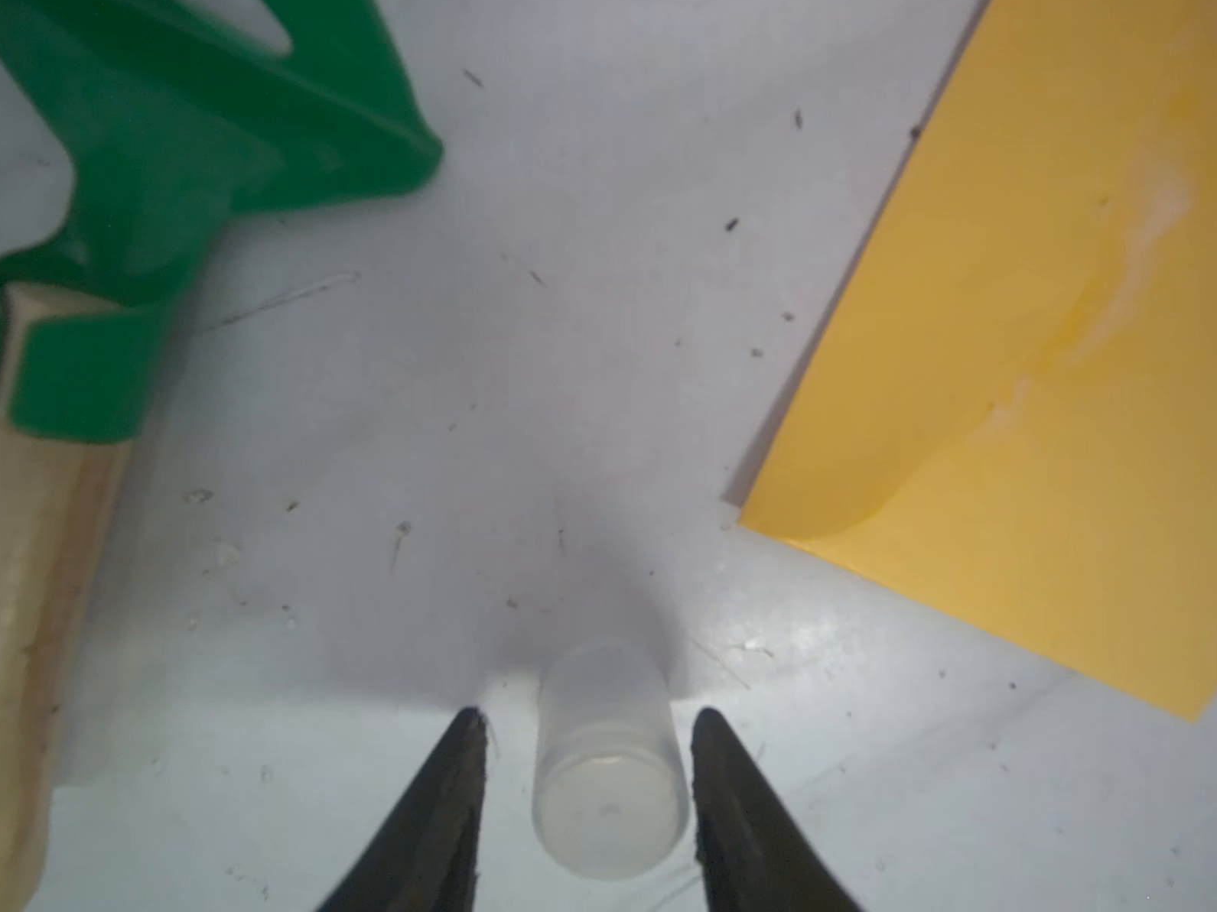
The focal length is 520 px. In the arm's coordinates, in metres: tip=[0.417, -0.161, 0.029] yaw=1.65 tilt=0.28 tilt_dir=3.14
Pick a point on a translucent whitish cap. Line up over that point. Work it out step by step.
Translucent whitish cap: pixel (608, 776)
Spot straight below the gripper: (594, 737)
Offset right in the image: about 0.001 m
Offset up in the image: about 0.006 m, after correcting for the viewing angle (in raw pixels, the point is below the landing spot)
Image right, in the arm's axes = (cos(yaw), sin(yaw)) = (cos(1.65), sin(1.65)) = (-0.079, 0.997)
Image up, in the arm's axes = (-sin(yaw), cos(yaw)) = (-0.997, -0.079)
Move = offset right * image right + offset up * image up = 0.001 * (-0.079, 0.997) + 0.006 * (-0.997, -0.079) = (-0.006, 0.001) m
New position = tip + move = (0.417, -0.161) + (-0.006, 0.001) = (0.411, -0.160) m
Distance to move = sqrt((-0.006)^2 + 0.001^2) = 0.006 m
Lined up already (within 0.02 m)? 0.006 < 0.02, so yes
